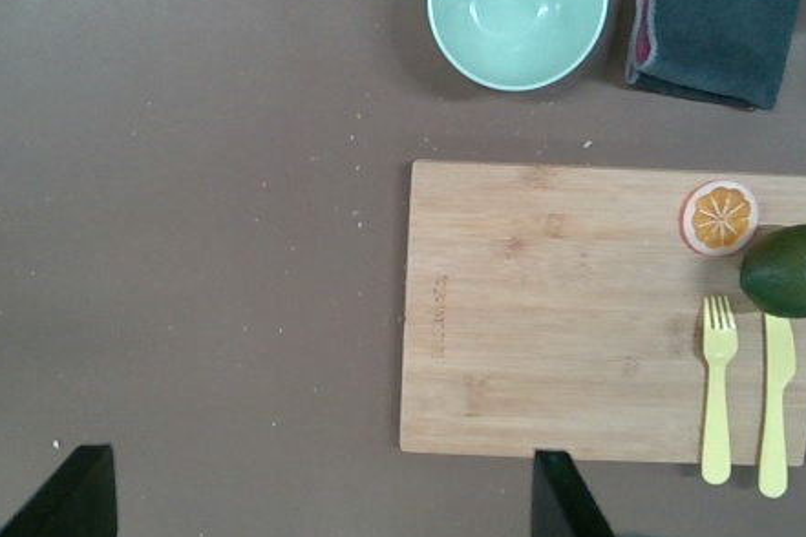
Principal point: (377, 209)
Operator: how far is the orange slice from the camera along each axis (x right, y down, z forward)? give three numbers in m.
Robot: (0.255, 0.004, 0.523)
